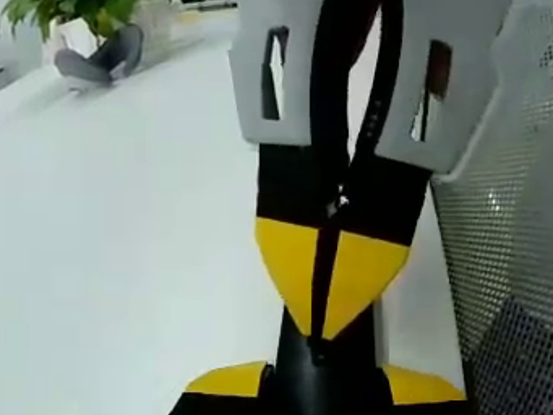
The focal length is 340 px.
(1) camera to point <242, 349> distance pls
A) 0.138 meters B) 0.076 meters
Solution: A)
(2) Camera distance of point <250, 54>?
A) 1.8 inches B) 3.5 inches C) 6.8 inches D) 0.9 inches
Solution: B)
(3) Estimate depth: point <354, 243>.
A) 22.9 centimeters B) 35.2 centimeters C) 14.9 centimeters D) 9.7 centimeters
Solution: D)
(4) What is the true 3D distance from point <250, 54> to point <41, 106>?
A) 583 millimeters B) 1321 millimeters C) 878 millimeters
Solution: A)
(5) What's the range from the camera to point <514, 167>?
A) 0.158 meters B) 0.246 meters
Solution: A)
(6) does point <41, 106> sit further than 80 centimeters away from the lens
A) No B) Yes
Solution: A)
